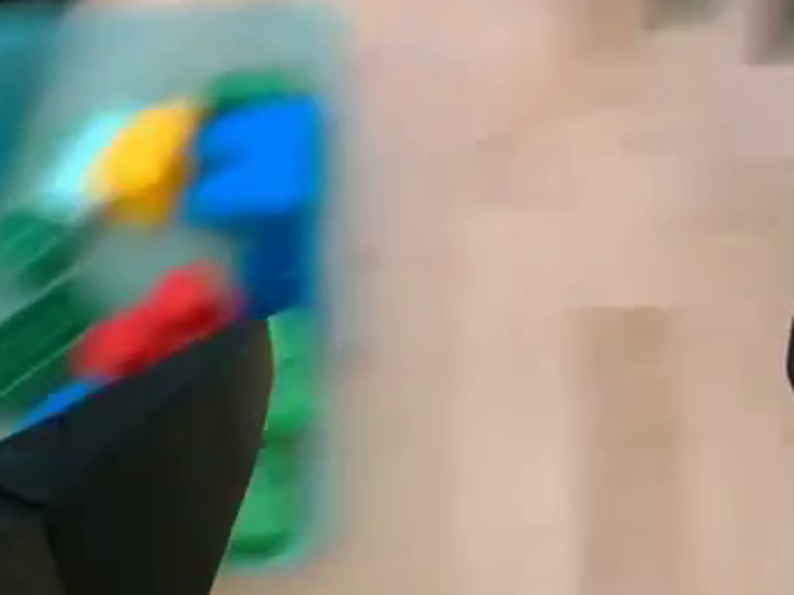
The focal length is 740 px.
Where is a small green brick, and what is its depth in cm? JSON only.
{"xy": [17, 358], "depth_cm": 31.2}
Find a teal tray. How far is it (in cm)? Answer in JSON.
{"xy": [42, 65], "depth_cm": 38.8}
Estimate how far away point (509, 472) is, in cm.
30.9
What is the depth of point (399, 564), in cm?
29.3
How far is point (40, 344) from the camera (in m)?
0.315
